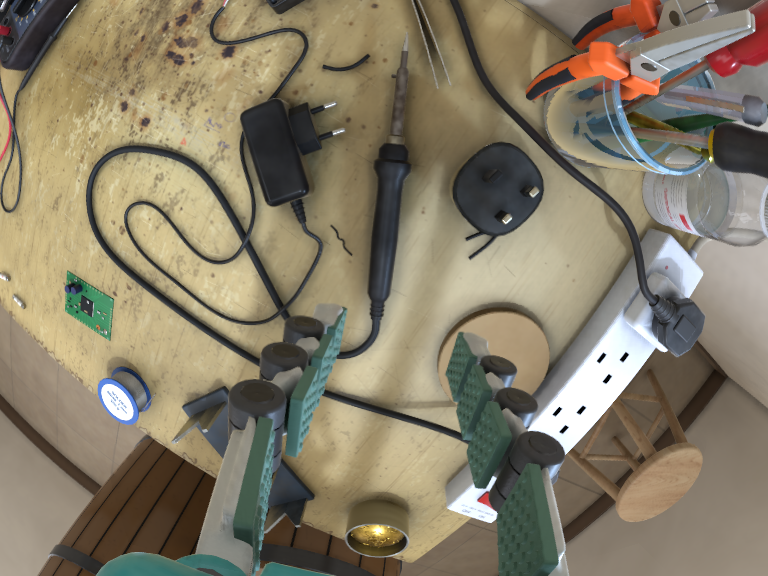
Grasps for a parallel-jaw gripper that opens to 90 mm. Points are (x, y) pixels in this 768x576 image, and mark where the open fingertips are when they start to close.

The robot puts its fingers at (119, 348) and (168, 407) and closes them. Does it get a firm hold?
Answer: No

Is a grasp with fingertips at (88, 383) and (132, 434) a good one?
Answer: No

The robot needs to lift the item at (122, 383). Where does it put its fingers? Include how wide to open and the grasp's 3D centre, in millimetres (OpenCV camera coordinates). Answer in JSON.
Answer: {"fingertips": [[105, 363], [151, 419]], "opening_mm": 74, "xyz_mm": [-259, 106, 311]}

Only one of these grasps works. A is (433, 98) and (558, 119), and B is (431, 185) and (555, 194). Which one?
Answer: B

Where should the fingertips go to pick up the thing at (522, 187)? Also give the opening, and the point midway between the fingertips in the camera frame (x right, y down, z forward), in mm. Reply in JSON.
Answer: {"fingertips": [[485, 250], [504, 125]], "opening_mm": 79, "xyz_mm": [68, -61, 219]}

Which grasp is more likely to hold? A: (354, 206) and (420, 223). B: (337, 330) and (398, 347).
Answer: A

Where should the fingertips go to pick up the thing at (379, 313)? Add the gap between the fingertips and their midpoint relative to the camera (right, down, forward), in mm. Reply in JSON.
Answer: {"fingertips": [[358, 204], [417, 217]], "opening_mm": 41, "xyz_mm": [3, -52, 251]}

